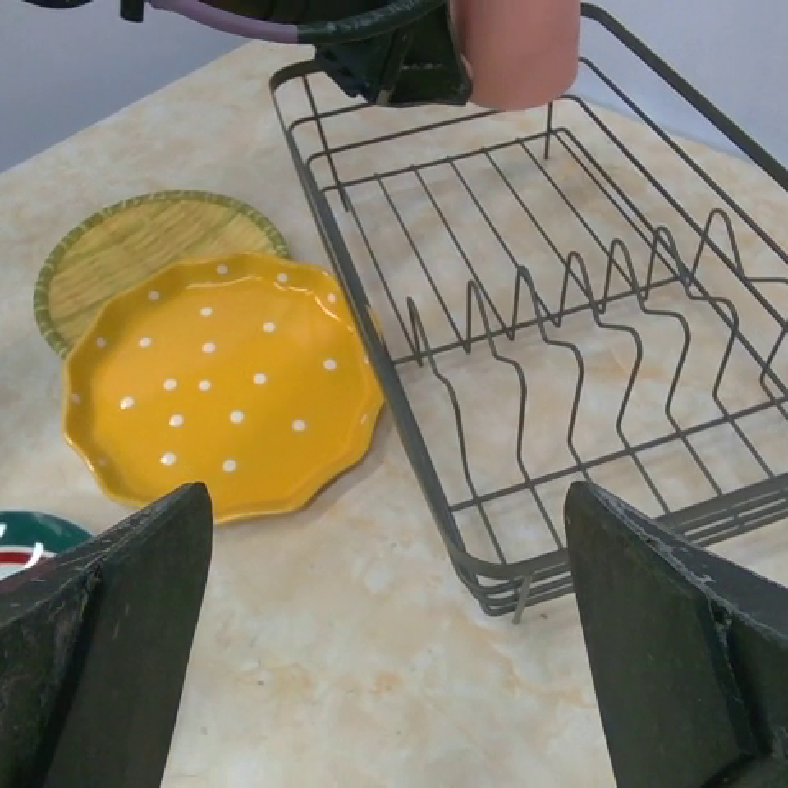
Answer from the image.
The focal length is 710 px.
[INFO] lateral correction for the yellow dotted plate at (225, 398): Left 10.7 cm
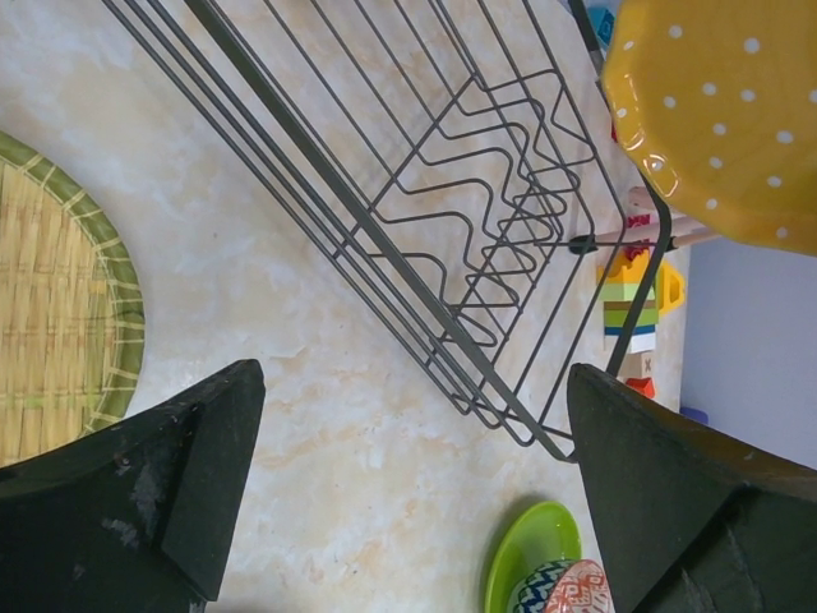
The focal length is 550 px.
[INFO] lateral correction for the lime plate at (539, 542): Right 12.2 cm
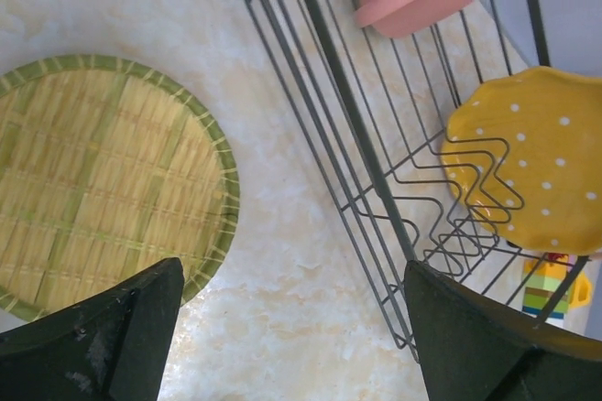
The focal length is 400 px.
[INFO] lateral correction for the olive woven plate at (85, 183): Left 13.4 cm
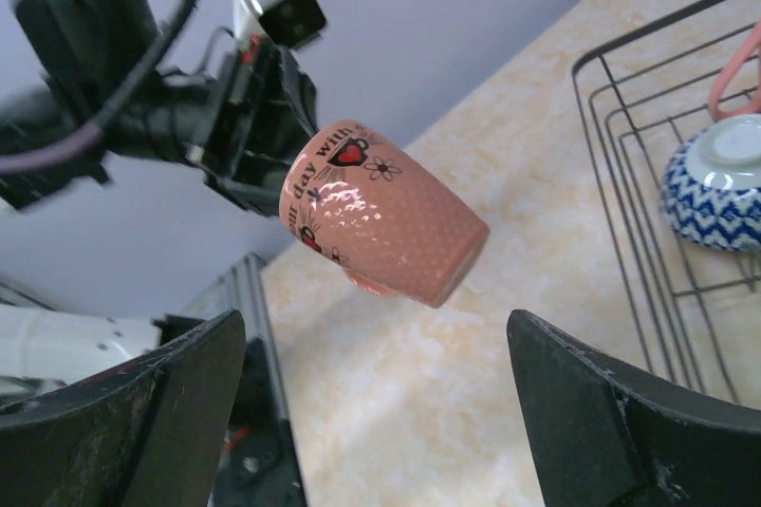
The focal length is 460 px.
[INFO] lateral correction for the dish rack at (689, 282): Right 24.3 cm
